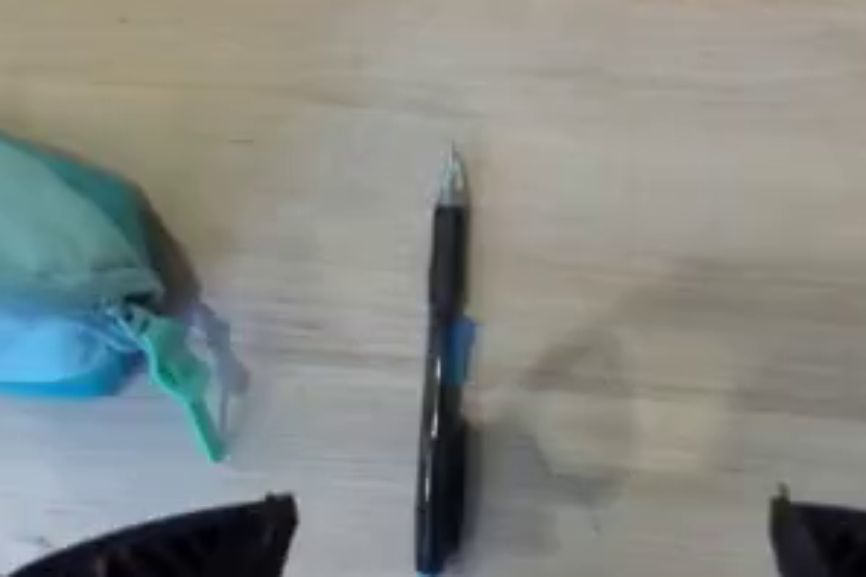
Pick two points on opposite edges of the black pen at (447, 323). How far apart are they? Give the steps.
Real size ≈ 14.7 cm
Opposite edges: (437, 575), (454, 150)
Size in the image = √((454 - 437)² + (575 - 150)²) = 425 px
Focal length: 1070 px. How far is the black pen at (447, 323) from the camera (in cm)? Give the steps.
Distance = focal length × real size / size in the image = 1070 × 14.7 / 425 = 37.0 cm
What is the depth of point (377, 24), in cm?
36.9
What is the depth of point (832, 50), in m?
0.356
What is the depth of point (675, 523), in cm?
37.1
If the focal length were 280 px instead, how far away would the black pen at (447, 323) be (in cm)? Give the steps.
Distance = focal length × real size / size in the image = 280 × 14.7 / 425 = 9.7 cm
